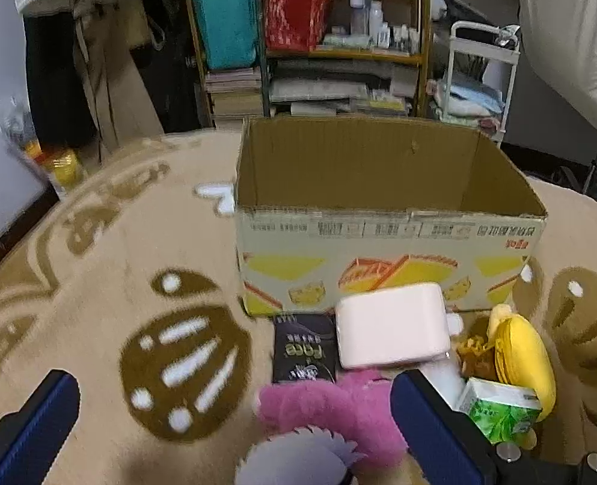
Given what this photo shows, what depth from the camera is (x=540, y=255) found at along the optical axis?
366 millimetres

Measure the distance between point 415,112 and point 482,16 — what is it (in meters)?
0.399

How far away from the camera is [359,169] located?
1.217 feet

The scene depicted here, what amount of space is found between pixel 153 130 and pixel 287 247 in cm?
100.7

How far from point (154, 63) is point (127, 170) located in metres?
0.736

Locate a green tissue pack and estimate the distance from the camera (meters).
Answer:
(502, 409), 0.179 meters

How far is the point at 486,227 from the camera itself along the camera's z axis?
242 mm

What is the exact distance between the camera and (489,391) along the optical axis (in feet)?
0.628

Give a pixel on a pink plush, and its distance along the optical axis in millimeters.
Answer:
(337, 409), 210 millimeters

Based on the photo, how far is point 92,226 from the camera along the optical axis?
1.366 feet

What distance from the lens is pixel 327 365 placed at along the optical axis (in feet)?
0.848

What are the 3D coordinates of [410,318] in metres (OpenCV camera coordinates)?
(0.078, 0.050, 0.243)

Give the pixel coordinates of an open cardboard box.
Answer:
(385,259)

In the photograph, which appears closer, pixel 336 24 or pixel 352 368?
pixel 352 368

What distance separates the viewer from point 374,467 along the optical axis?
20.4 centimetres

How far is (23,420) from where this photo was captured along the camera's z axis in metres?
0.062

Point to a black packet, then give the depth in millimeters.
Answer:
(304, 349), 266 millimeters

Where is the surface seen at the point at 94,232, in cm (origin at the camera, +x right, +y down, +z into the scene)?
(-24.9, -1.5, 40.9)

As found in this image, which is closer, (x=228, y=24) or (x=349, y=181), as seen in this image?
(x=349, y=181)

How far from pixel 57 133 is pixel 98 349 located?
0.920 meters

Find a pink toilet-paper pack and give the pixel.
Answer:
[391, 334]

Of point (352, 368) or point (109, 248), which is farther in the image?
point (109, 248)

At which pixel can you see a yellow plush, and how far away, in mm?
[523, 355], 224 mm
